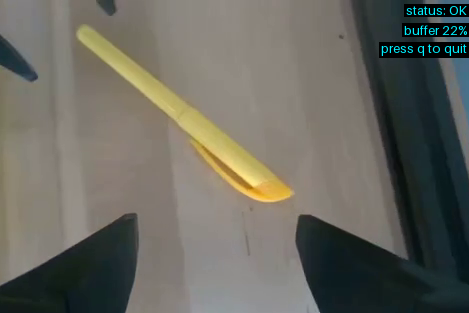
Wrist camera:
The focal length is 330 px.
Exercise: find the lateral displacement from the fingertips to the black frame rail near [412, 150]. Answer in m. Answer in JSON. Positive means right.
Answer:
{"right_m": 0.084}
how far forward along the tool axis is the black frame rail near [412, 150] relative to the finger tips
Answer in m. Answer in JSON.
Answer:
{"estimate_m": 0.038}
